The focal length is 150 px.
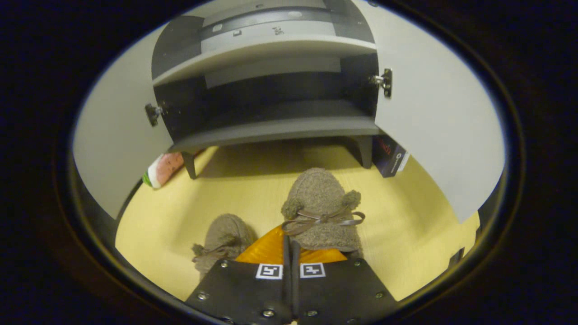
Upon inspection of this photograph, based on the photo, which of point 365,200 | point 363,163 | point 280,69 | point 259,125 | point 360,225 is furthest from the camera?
point 280,69

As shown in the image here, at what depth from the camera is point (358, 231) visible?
202 mm

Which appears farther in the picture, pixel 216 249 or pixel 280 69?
pixel 280 69

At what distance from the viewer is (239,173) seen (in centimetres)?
36.2

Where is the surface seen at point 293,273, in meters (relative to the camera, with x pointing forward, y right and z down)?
(0.064, 0.003, 0.073)

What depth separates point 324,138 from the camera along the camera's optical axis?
0.458 metres

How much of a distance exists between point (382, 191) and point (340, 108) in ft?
0.866

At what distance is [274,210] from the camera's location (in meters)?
0.260

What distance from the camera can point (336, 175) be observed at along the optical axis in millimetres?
320

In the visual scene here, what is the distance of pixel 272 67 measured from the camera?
415 millimetres

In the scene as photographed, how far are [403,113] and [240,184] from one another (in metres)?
0.363

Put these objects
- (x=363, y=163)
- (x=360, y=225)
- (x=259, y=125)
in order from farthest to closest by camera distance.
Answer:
(x=363, y=163) > (x=259, y=125) > (x=360, y=225)

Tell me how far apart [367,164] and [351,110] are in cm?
16.4

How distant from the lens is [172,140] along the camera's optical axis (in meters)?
0.274

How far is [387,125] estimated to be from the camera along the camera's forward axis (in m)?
0.204

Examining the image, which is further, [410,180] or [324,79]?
[324,79]

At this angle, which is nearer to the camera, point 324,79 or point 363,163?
point 363,163

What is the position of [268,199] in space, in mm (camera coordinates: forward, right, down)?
(285, -44, 77)

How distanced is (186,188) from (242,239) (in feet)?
0.899

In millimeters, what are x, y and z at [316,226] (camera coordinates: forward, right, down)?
(113, 24, 59)

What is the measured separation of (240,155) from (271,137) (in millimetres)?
215

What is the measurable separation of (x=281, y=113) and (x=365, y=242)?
37.0 cm

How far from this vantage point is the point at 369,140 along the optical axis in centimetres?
27.7
